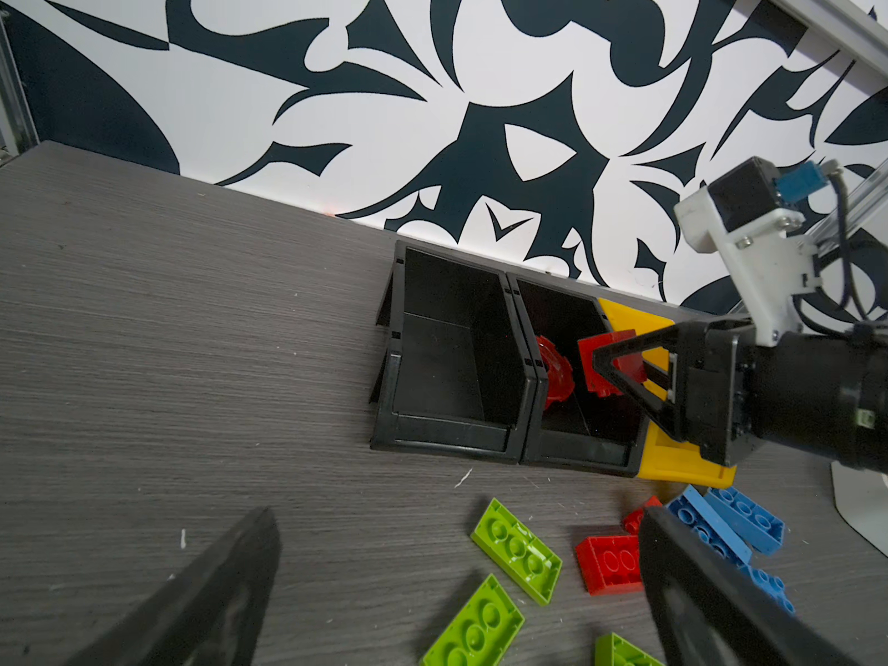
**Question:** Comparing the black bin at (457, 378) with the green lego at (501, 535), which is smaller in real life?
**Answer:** The green lego.

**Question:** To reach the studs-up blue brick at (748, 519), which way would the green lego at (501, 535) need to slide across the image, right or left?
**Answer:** Right.

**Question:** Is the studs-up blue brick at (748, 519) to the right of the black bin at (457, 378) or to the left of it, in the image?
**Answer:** Right.

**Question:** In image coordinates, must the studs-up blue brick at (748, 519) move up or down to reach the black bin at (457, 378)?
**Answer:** Up.

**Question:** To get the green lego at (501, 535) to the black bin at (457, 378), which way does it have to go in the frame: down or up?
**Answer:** Up.

